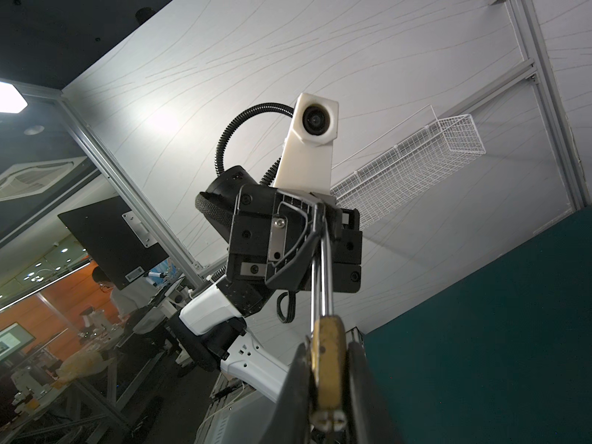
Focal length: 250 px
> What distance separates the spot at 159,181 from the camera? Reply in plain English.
From where the picture was taken, the spot at 159,181 is about 707 mm away.
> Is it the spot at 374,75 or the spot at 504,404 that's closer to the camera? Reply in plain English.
In the comparison between the spot at 374,75 and the spot at 504,404, the closer to the camera is the spot at 504,404.
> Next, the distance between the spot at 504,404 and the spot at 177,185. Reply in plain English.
The direct distance between the spot at 504,404 and the spot at 177,185 works out to 827 mm.
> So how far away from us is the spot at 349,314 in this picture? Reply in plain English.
The spot at 349,314 sits 762 mm from the camera.
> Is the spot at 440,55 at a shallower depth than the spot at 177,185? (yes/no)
yes
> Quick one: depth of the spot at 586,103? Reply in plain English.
The distance between the lens and the spot at 586,103 is 468 mm.
